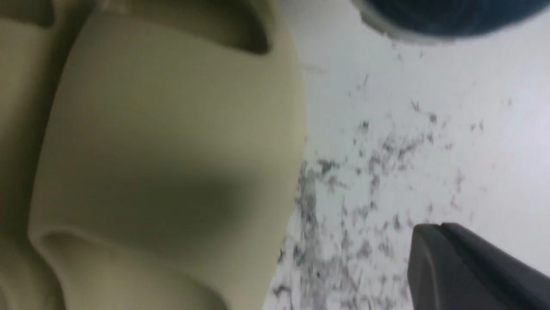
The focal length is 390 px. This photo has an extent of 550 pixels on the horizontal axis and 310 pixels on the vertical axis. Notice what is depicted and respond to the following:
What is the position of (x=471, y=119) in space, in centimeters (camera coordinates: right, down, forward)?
(9.8, -2.2, 20.5)

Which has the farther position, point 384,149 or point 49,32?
point 384,149

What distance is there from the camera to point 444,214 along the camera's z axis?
0.702 feet

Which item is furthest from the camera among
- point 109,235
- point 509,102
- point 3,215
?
point 509,102

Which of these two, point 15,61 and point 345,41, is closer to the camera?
point 15,61

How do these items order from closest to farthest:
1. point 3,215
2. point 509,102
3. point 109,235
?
point 109,235 < point 3,215 < point 509,102

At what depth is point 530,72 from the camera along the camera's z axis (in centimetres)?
19.8

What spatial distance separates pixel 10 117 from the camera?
164 millimetres

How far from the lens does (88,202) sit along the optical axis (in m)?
0.142

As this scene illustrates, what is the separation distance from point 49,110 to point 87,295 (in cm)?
9.2

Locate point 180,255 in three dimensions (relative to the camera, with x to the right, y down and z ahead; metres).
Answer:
(-0.038, 0.035, 0.146)

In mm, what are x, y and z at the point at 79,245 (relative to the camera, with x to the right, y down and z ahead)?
(-94, 38, 181)

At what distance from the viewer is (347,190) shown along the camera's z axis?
0.708 ft

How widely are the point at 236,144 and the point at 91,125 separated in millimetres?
55

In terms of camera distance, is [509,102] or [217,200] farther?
[509,102]

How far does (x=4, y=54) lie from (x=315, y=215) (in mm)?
165

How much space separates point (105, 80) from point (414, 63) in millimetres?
146

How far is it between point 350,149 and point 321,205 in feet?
0.116

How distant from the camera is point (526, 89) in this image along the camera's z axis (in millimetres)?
200

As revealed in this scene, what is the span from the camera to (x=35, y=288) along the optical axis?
198 mm

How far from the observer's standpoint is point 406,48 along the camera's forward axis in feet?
0.658

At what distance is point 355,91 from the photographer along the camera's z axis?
206 mm

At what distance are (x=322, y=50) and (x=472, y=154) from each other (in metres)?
0.097
